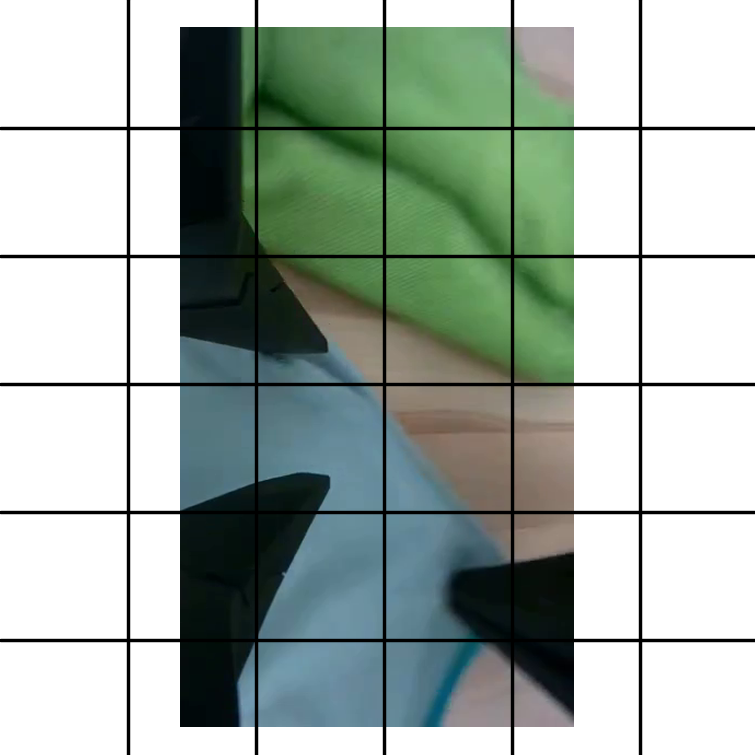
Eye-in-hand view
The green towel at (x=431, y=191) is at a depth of 13 centimeters.
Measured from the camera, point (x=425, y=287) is 14 centimeters away.
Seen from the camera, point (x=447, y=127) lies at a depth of 13 centimeters.
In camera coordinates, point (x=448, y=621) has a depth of 16 centimeters.
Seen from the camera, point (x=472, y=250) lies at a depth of 14 centimeters.
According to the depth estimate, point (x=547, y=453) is 18 centimeters from the camera.
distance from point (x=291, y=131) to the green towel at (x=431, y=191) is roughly 5 centimeters
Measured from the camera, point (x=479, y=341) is 15 centimeters away.
